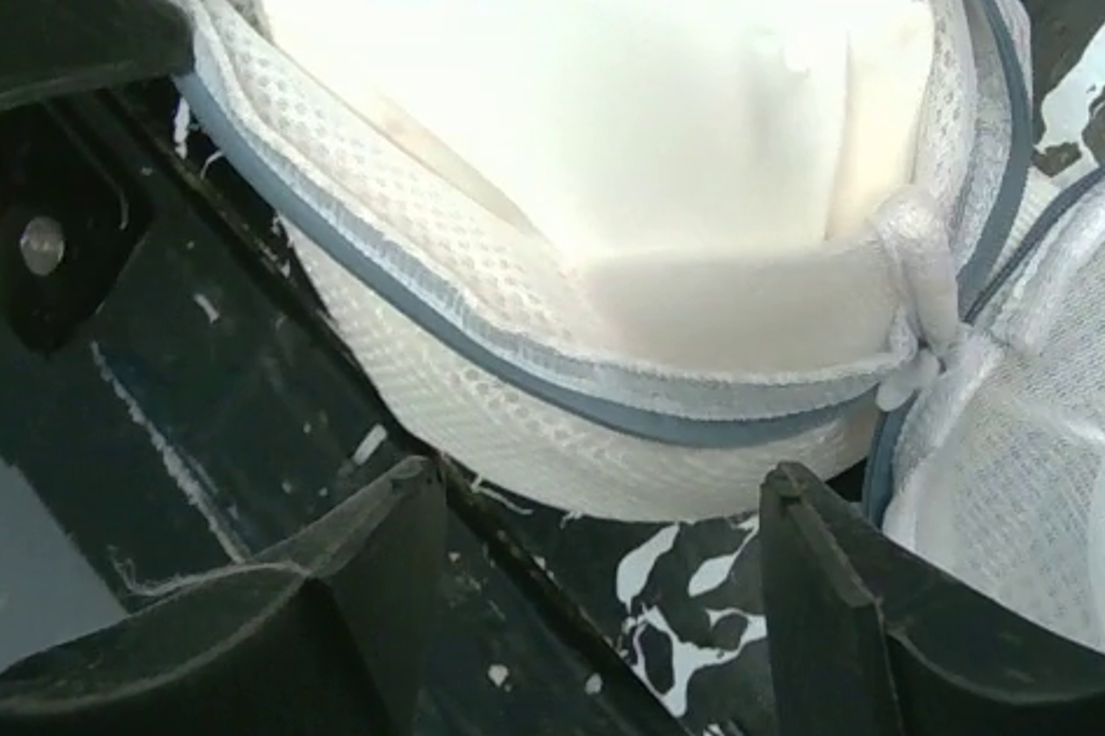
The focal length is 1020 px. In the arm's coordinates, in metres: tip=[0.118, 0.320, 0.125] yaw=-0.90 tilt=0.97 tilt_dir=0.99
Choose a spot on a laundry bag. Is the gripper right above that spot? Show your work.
Laundry bag: at (643, 307)
Where the gripper would land: (716, 459)
Gap right in the image ≈ -0.010 m
Gap up in the image ≈ 0.029 m
Image right, in the arm's axes = (cos(yaw), sin(yaw)) = (cos(-0.90), sin(-0.90)) = (0.622, -0.783)
Image up, in the arm's axes = (-sin(yaw), cos(yaw)) = (0.783, 0.622)
Move = gap right * image right + gap up * image up = -0.010 * (0.622, -0.783) + 0.029 * (0.783, 0.622) = (0.016, 0.026) m
New position = tip + move = (0.118, 0.320) + (0.016, 0.026) = (0.134, 0.346) m
Length of the move = sqrt(0.016^2 + 0.026^2) = 0.031 m
Lined up (within 0.02 m)? 0.031 >= 0.02, so no
